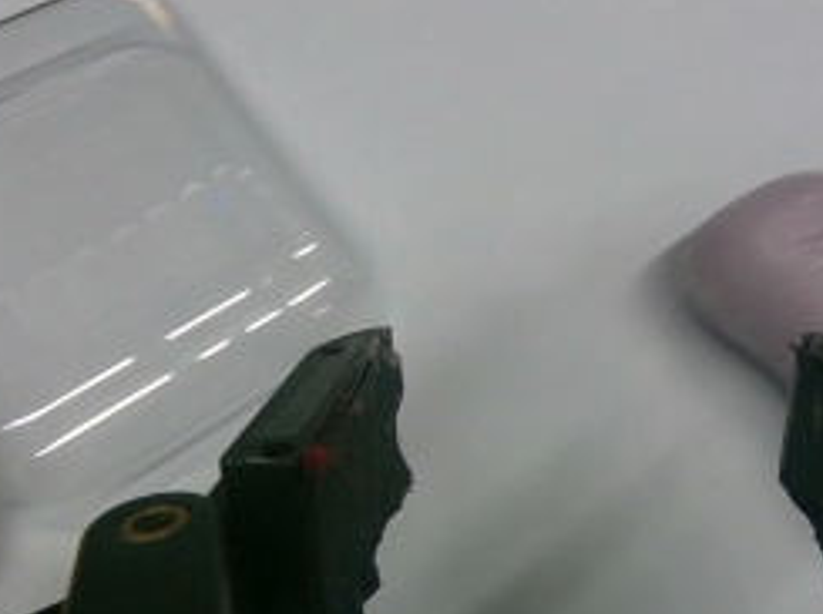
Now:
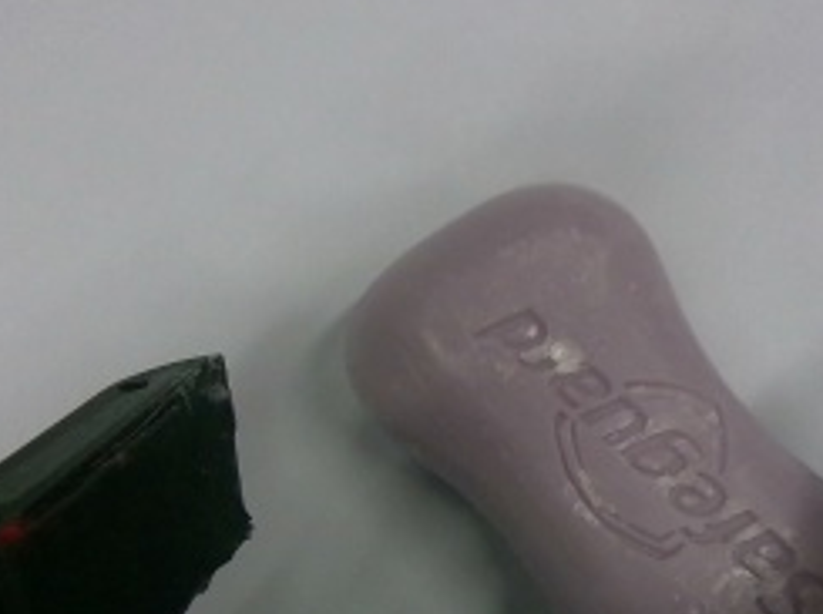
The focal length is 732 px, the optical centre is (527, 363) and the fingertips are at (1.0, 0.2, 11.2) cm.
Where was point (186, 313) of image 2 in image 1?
[551, 248]
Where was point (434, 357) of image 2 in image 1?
[767, 254]
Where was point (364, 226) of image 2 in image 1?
[663, 205]
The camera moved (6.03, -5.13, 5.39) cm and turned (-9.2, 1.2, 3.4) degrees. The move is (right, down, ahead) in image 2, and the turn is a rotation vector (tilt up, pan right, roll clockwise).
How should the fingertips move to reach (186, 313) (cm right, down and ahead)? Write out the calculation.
Same point in image 1: (551, 248)
Lens distortion: small
Corrected for the turn = (551, 248) rotated by (9.2, -1.2, -3.4) degrees = (526, 123)
Parallax in x = 526 − 186 = 340 px
Pixels from centre = 526 − 527 = -1 px
Depth = (focal length × move right − pixels from centre × move ahead) ÷ parallax = (732 × 6.03 − (-1) × 5.39) ÷ 340 = (4413.96 − (-5.39)) ÷ 340 = 4419.35 ÷ 340 = 13.0 cm
Right of the camera = (x − centre x) × depth ÷ focal length = (186 − 527) × 13.0 ÷ 732 = -6.1 cm
Down from the camera = (y − centre y) × depth ÷ focal length = (313 − 363) × 13.0 ÷ 732 = -0.9 cm
From the fingertips = (right, down, depth) − fingertips = (-6.1, -0.9, 13.0) − (1.0, 0.2, 11.2) = (-7.1, -1.1, 1.8) cm
Between the fingers? no
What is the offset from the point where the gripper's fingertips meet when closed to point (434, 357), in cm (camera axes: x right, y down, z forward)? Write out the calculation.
Same point in image 1: (767, 254)
Lens distortion: small
Corrected for the turn = (767, 254) rotated by (9.2, -1.2, -3.4) degrees = (749, 117)
Parallax in x = 749 − 434 = 315 px
Pixels from centre = 749 − 527 = 222 px
Depth = (focal length × move right − pixels from centre × move ahead) ÷ parallax = (732 × 6.03 − 222 × 5.39) ÷ 315 = (4413.96 − 1196.58) ÷ 315 = 3217.38 ÷ 315 = 10.2 cm
Right of the camera = (x − centre x) × depth ÷ focal length = (434 − 527) × 10.2 ÷ 732 = -1.3 cm
Down from the camera = (y − centre y) × depth ÷ focal length = (357 − 363) × 10.2 ÷ 732 = -0.1 cm
From the fingertips = (right, down, depth) − fingertips = (-1.3, -0.1, 10.2) − (1.0, 0.2, 11.2) = (-2.3, -0.3, -1.0) cm
Between the fingers? maybe
